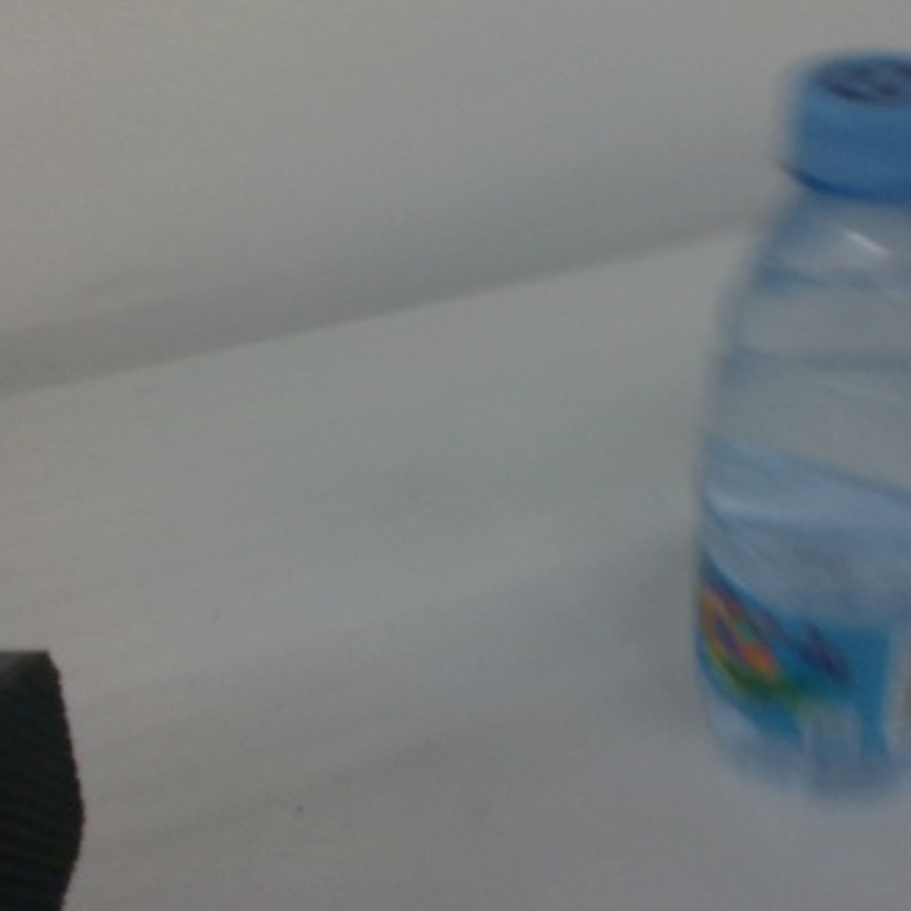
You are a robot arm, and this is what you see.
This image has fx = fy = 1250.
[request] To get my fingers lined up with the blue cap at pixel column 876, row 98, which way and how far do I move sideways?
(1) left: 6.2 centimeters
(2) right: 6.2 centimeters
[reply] (2)
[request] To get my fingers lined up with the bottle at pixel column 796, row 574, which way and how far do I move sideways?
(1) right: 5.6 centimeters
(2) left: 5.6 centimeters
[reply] (1)
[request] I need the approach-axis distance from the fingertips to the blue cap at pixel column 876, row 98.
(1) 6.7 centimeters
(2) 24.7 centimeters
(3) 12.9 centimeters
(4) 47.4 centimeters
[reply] (3)
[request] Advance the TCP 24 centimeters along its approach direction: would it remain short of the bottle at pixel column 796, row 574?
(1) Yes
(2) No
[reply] (2)
